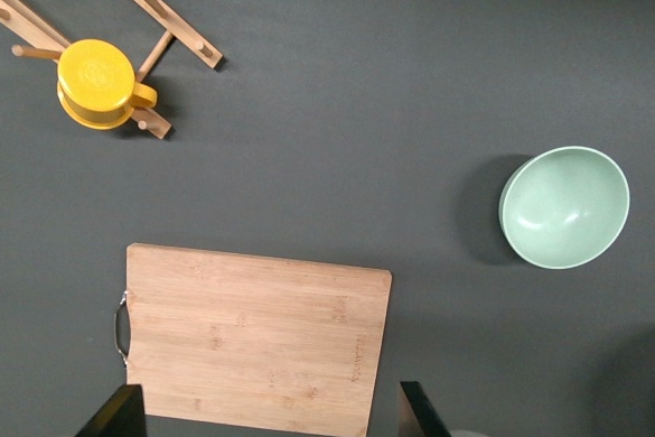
Input: whats the distance gripper tips -> the cutting board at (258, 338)
Tell me briefly.
Output: 0.405 m in a straight line.
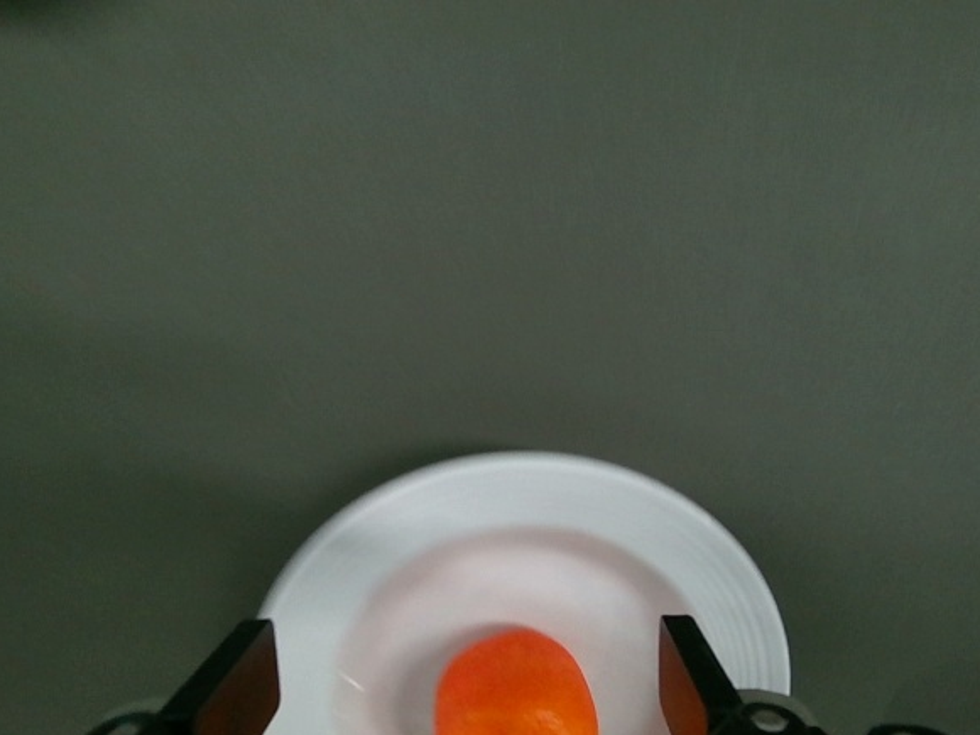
Input: whats the distance gripper tips -> the orange
Tell me briefly.
Output: 0.091 m in a straight line.
